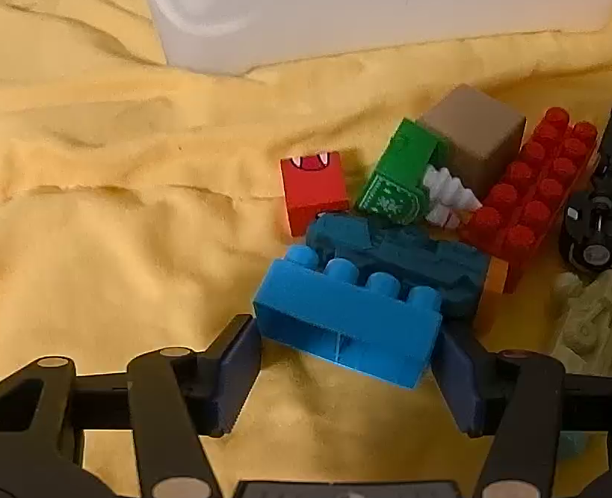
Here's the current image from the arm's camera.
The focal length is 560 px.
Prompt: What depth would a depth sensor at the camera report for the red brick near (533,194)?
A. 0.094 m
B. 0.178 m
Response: B.

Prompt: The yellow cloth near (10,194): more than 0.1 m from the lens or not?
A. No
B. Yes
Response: B.

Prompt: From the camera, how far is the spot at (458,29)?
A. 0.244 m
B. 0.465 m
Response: A.

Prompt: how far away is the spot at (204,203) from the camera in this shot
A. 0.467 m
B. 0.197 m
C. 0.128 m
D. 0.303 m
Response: B.

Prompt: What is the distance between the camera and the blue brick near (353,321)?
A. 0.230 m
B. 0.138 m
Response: B.

